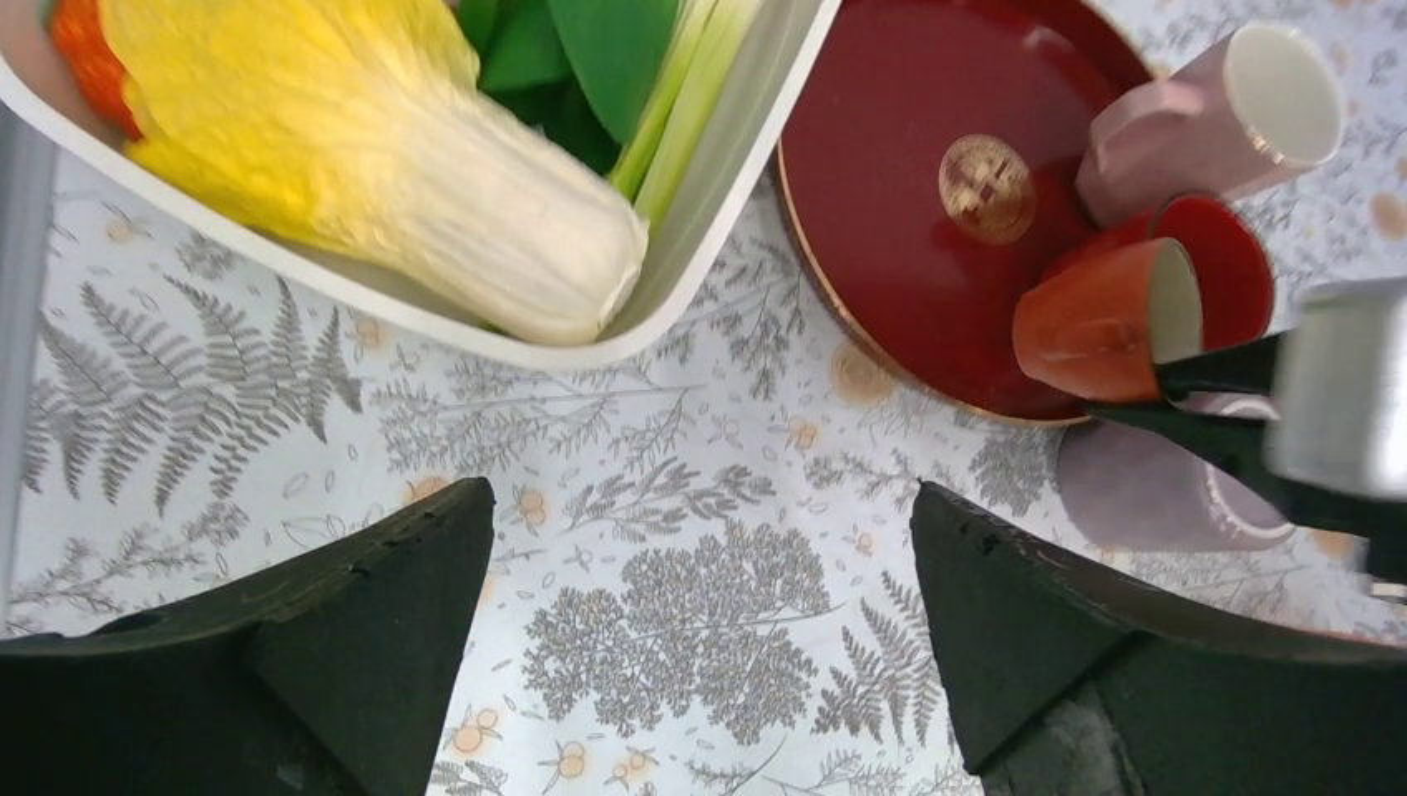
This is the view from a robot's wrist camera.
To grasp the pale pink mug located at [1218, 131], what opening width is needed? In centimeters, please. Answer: 8 cm
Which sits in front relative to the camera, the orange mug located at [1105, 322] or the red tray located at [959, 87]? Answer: the orange mug
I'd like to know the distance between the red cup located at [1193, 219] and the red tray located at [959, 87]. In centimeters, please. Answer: 16 cm
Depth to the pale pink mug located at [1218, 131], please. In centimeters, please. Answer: 36 cm
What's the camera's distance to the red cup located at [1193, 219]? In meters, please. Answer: 0.38 m
